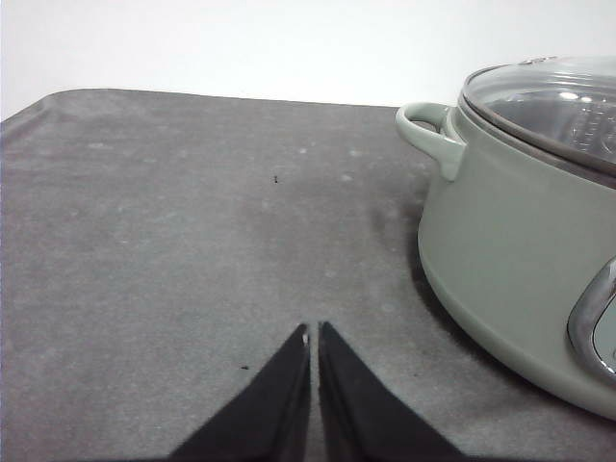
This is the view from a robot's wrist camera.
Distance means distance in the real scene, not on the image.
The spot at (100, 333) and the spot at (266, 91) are fifty-two centimetres apart.
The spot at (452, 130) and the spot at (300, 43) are forty-eight centimetres apart.
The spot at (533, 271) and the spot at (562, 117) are nineteen centimetres apart.
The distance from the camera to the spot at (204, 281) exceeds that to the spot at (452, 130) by six centimetres.
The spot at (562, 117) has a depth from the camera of thirty-five centimetres.
